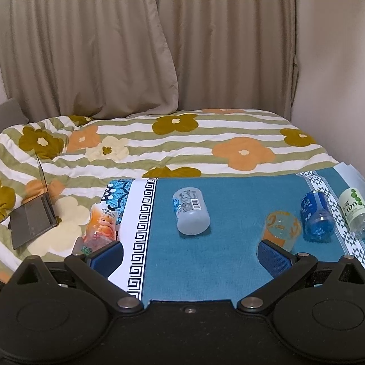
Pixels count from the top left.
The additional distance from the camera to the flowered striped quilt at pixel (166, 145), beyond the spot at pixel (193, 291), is 72.9 cm.
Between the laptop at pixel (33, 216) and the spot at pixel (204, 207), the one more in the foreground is the spot at pixel (204, 207).
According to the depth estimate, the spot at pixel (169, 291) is 30.0 cm from the camera.
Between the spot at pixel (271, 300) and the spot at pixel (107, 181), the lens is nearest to the spot at pixel (271, 300).
